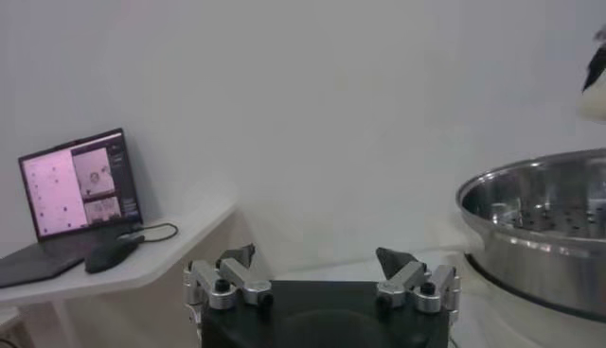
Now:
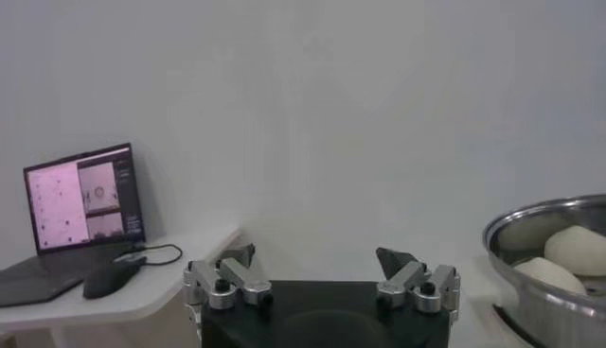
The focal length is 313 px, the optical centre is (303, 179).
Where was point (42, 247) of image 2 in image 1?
[42, 234]
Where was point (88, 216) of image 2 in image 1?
[85, 201]
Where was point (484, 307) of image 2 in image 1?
[455, 256]
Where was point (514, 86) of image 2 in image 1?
[491, 57]
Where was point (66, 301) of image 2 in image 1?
[69, 276]
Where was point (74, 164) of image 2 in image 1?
[68, 151]
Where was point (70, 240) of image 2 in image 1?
[69, 226]
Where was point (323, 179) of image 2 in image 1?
[311, 155]
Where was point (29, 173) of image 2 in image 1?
[25, 162]
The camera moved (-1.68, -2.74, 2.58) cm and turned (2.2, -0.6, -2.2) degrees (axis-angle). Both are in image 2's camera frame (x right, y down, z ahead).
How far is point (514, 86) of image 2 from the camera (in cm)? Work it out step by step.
Same point in image 1: (491, 57)
Lens distortion: small
Without the rotation = (491, 57) rotated by (-2.2, 0.6, 2.2) degrees = (497, 77)
Disparity in x = 497 - 514 = -17 px
Pixels from centre = 497 - 303 = 194 px
Depth = (focal length · move right - pixels from centre · move ahead) / disparity = (313 · (-1.68) - 194 · 2.58) / (-17) = (-525.84 - 500.52) / (-17) = -1026.36 / (-17) = 60.4 cm
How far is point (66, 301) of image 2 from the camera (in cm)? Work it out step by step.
Same point in image 1: (69, 276)
Lens distortion: small
Without the rotation = (69, 276) rotated by (-2.2, 0.6, 2.2) degrees = (67, 279)
Disparity in y = 279 - 301 = -22 px
Pixels from centre = 279 - 179 = 100 px
Depth = (focal length · move down - pixels from centre · move ahead) / disparity = (313 · (-2.74) - 100 · 2.58) / (-22) = (-857.62 - 258) / (-22) = -1115.62 / (-22) = 50.7 cm
